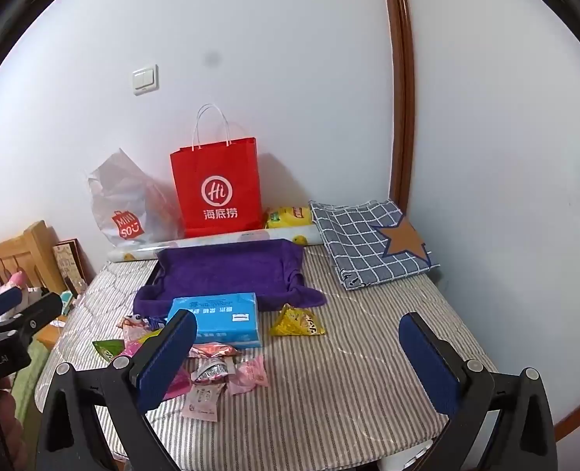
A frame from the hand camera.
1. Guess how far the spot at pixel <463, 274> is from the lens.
About 482 mm from the camera.
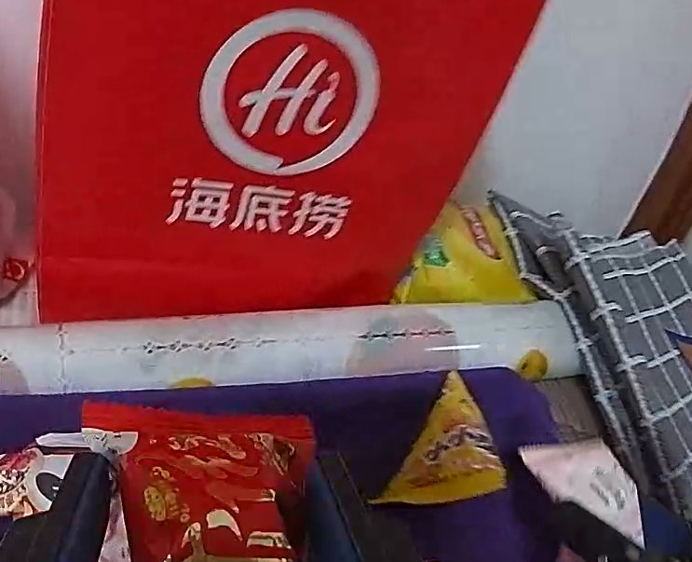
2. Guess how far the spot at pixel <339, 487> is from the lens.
About 103 mm from the camera.
